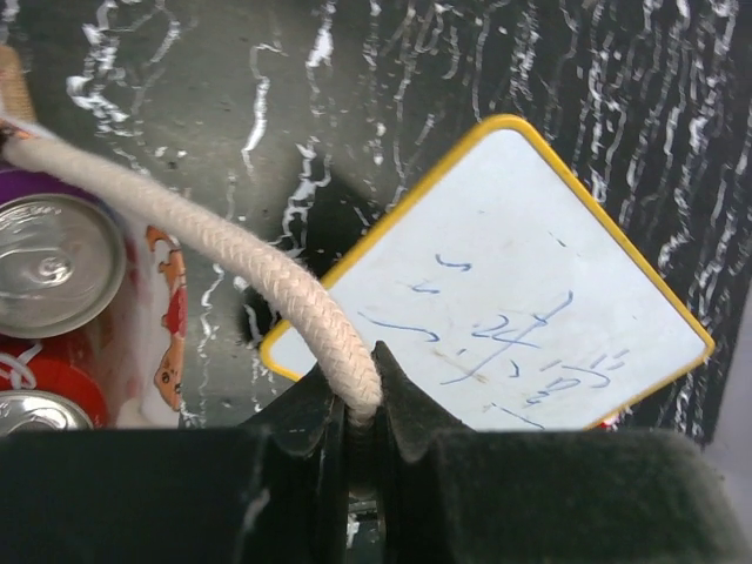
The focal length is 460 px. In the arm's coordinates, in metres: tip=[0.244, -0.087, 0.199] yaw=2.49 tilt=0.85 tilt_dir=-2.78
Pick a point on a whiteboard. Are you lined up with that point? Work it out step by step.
Whiteboard: pixel (512, 302)
Going straight down, the gripper lands at: (225, 271)
Gap right in the image ≈ 0.154 m
Gap up in the image ≈ -0.019 m
Image right, in the arm's axes = (cos(yaw), sin(yaw)) = (cos(2.49), sin(2.49)) = (-0.795, 0.606)
Image up, in the arm's axes = (-sin(yaw), cos(yaw)) = (-0.606, -0.795)
Move = gap right · image right + gap up · image up = 0.154 · (-0.795, 0.606) + (-0.019) · (-0.606, -0.795) = (-0.111, 0.108) m
Goal = tip + move = (0.244, -0.087) + (-0.111, 0.108) = (0.133, 0.021) m
Distance to move = √((-0.111)² + 0.108²) = 0.155 m
Lined up (within 0.02 m)? 0.155 ≥ 0.02, so no
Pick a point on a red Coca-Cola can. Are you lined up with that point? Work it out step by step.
Red Coca-Cola can: pixel (32, 361)
Going straight down, the gripper lands at: (225, 271)
Gap right in the image ≈ -0.097 m
Gap up in the image ≈ -0.013 m
Image right, in the arm's axes = (cos(yaw), sin(yaw)) = (cos(2.49), sin(2.49)) = (-0.795, 0.606)
Image up, in the arm's axes = (-sin(yaw), cos(yaw)) = (-0.606, -0.795)
Move = gap right · image right + gap up · image up = -0.097 · (-0.795, 0.606) + (-0.013) · (-0.606, -0.795) = (0.085, -0.048) m
Goal = tip + move = (0.244, -0.087) + (0.085, -0.048) = (0.329, -0.135) m
Distance to move = √(0.085² + (-0.048)²) = 0.098 m
Lined up (within 0.02 m)? 0.098 ≥ 0.02, so no
